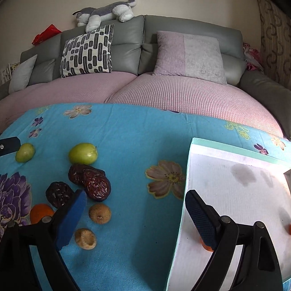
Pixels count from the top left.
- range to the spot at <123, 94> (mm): 459
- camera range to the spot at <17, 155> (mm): 190
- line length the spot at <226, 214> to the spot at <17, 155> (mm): 384
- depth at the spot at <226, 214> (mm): 144
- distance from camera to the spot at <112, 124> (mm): 293
